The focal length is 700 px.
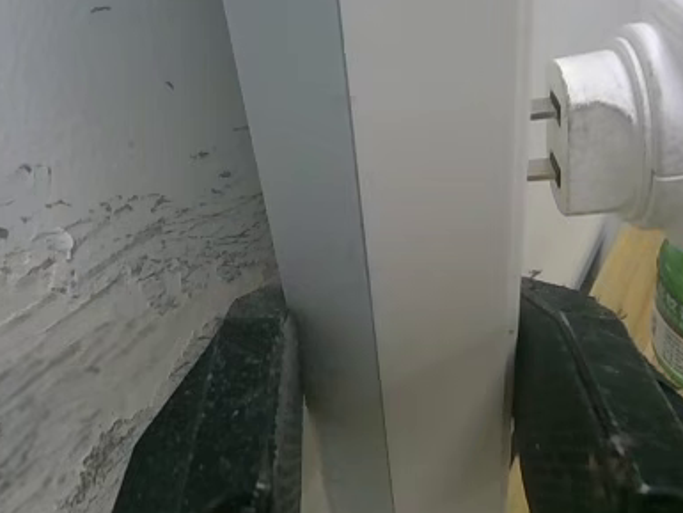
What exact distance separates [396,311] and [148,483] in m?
0.033

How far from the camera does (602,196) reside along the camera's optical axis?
0.105m

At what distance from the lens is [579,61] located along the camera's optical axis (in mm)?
100

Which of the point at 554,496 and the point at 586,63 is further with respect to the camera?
the point at 586,63

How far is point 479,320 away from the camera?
81mm

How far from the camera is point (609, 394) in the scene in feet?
0.217

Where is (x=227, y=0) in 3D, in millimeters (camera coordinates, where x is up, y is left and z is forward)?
(25, 11, 68)

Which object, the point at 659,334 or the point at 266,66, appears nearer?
the point at 266,66

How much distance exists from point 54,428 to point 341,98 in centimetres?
6.5

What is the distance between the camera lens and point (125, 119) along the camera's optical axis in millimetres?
97

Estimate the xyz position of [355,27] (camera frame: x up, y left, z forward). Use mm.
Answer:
(22, -1, 67)

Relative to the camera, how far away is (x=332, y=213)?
77mm

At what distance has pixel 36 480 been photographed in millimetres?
100

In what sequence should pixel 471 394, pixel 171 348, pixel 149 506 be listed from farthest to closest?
pixel 171 348
pixel 471 394
pixel 149 506

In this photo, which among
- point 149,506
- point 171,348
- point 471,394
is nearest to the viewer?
point 149,506

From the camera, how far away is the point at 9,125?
0.083 metres

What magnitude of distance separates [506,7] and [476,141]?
0.013 meters

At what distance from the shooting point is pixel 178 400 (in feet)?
0.235

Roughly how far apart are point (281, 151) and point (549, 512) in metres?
0.047

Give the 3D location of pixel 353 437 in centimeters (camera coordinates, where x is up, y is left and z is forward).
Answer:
(-2.4, -0.2, 9.5)

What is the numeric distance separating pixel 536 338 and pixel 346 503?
0.042 m

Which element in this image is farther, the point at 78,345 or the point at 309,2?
the point at 78,345

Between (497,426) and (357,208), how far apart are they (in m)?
0.036
